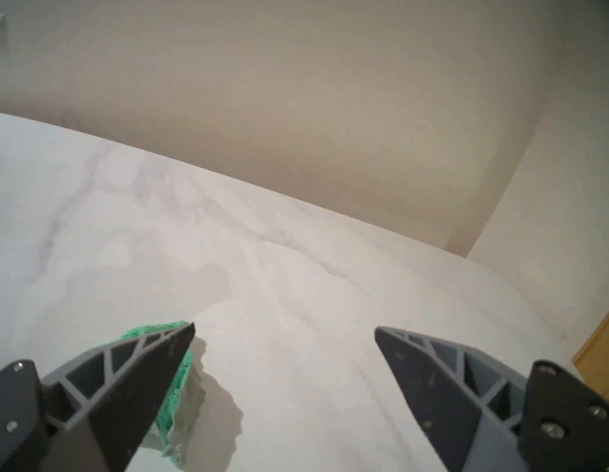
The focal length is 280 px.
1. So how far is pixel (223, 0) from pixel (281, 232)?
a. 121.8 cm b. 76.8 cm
b
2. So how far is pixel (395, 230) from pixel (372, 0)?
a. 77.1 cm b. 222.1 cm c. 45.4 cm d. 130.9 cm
a
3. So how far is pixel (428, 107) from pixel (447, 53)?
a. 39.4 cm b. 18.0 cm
b
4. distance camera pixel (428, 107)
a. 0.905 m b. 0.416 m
a
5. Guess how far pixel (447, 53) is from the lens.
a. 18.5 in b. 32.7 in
b
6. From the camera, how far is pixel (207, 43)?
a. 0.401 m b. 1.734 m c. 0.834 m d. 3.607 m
c
